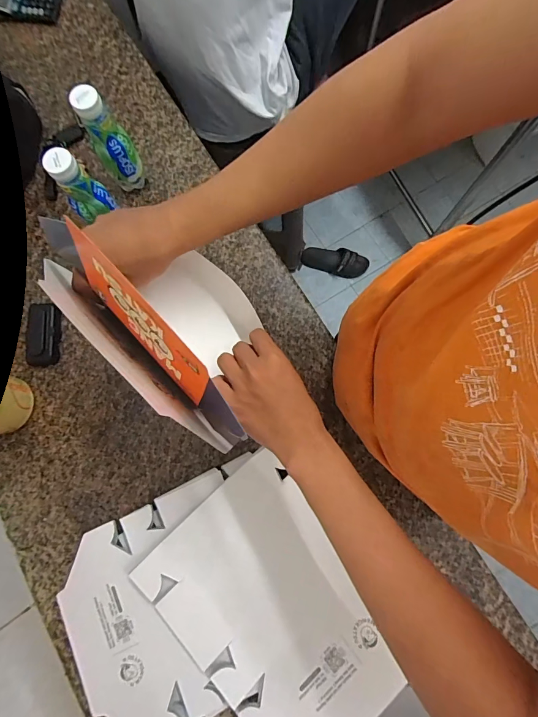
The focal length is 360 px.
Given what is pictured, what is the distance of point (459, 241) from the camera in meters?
0.39

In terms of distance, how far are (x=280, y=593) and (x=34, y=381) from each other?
0.52m

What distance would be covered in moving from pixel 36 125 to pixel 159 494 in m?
0.72

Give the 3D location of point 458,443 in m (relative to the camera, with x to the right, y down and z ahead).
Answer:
(0.166, 0.074, 0.316)

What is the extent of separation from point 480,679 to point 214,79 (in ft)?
3.39

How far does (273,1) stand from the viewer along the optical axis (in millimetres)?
726

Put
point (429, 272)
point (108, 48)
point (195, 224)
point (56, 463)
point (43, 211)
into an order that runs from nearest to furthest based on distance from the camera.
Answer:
point (195, 224) < point (429, 272) < point (56, 463) < point (43, 211) < point (108, 48)

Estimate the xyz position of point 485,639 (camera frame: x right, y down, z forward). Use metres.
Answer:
(0.160, 0.208, 0.267)

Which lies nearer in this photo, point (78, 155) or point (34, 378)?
point (34, 378)

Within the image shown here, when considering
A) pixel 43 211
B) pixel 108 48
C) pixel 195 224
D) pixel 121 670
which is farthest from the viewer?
pixel 108 48

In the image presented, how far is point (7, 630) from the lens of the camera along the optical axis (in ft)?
1.58

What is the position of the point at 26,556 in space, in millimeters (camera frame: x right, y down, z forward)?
(-374, 306, 556)

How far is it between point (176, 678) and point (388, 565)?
1.336 ft

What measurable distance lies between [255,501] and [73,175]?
53.3 cm

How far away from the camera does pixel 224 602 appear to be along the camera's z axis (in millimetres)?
514

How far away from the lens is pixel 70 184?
0.51 m

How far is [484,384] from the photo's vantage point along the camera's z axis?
0.28 meters

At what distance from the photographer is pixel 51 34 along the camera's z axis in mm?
755

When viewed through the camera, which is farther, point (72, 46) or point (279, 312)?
point (72, 46)

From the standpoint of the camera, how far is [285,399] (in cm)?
36.4

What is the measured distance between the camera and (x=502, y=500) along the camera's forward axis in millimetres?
291

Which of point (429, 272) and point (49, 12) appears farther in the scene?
point (49, 12)

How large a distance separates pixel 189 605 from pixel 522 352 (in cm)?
52.8
